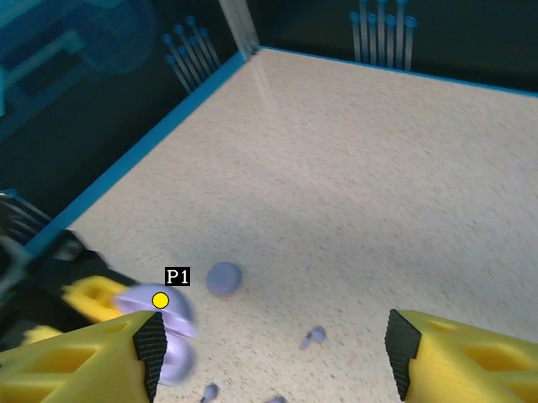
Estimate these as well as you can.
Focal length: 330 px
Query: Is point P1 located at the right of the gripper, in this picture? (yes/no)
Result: no
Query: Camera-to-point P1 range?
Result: 163 millimeters
